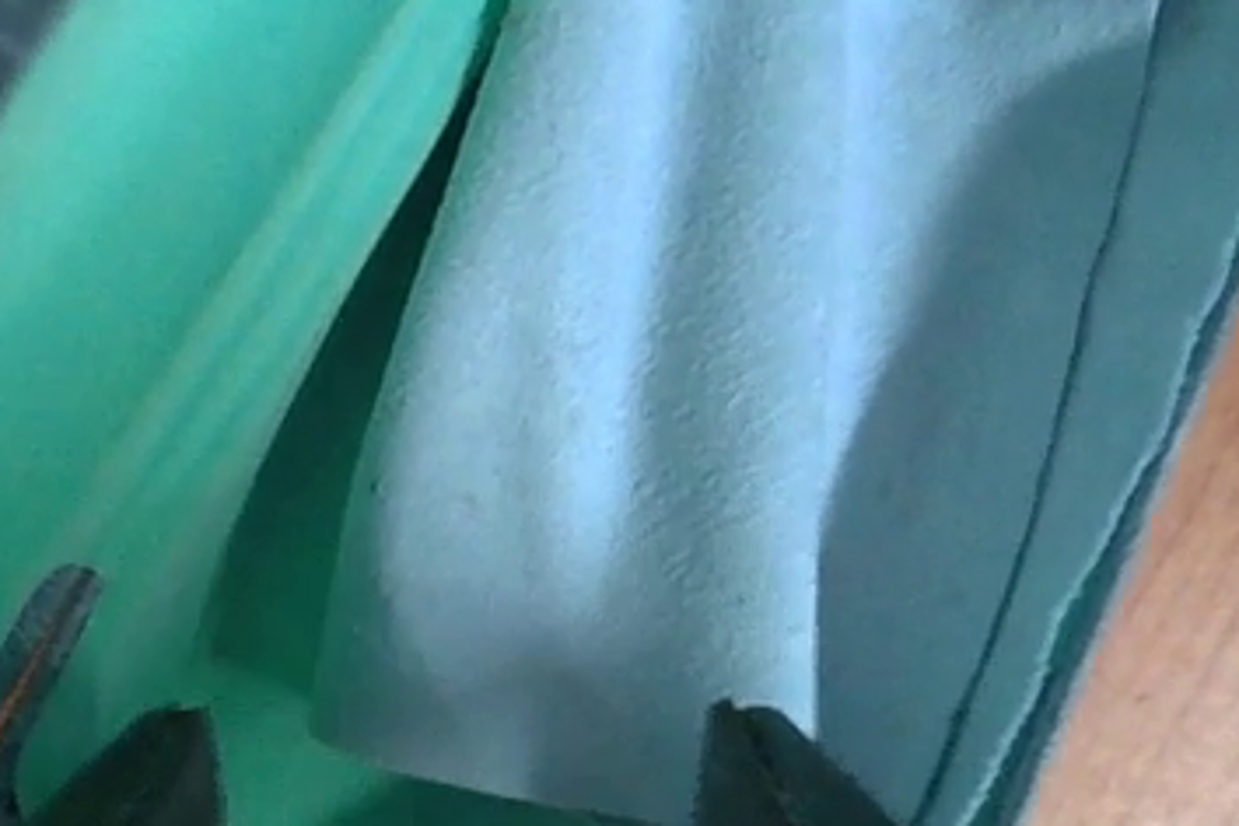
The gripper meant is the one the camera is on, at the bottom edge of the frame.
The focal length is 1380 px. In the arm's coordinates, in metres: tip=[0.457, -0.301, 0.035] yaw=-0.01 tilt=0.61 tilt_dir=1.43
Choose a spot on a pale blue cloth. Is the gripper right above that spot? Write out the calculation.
Pale blue cloth: pixel (838, 222)
Where the gripper would land: (450, 778)
Offset right in the image ~ 0.035 m
Offset up in the image ~ 0.043 m
Image right, in the arm's axes = (cos(yaw), sin(yaw)) = (cos(-0.01), sin(-0.01)) = (1.000, -0.010)
Image up, in the arm's axes = (-sin(yaw), cos(yaw)) = (0.010, 1.000)
Move = offset right * image right + offset up * image up = 0.035 * (1.000, -0.010) + 0.043 * (0.010, 1.000) = (0.035, 0.043) m
Goal = tip + move = (0.457, -0.301) + (0.035, 0.043) = (0.492, -0.258) m
Distance to move = sqrt(0.035**2 + 0.043**2) = 0.055 m
Lined up (within 0.02 m)? 0.055 >= 0.02, so no
